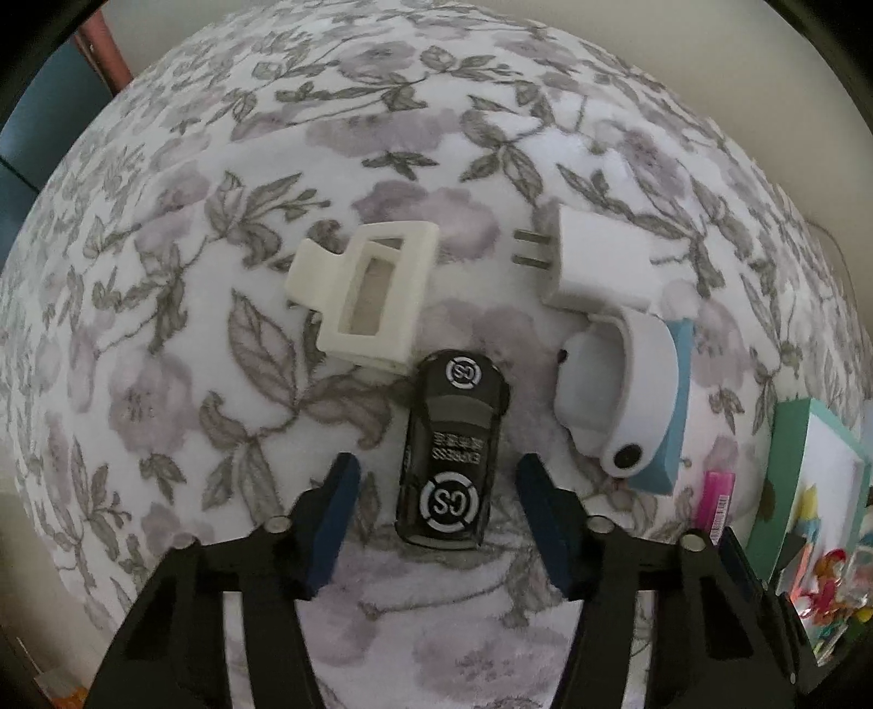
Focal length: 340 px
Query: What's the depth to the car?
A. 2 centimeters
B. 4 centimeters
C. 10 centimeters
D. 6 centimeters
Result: C.
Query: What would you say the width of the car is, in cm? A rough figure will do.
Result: 3 centimeters
